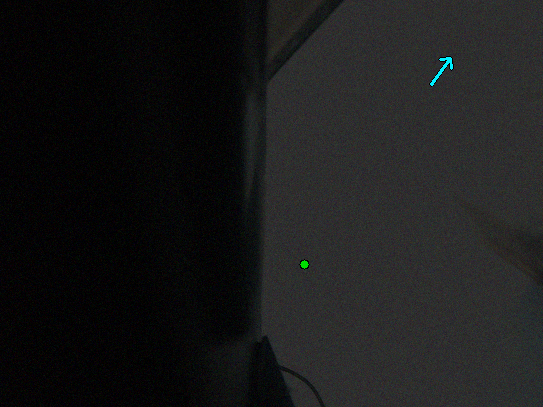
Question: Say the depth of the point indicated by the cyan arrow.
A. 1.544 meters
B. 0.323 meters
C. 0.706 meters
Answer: B

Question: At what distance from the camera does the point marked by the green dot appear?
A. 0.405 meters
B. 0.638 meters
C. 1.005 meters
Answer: A

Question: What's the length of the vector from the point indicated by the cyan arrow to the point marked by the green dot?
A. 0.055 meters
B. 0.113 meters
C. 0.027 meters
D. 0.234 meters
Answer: D

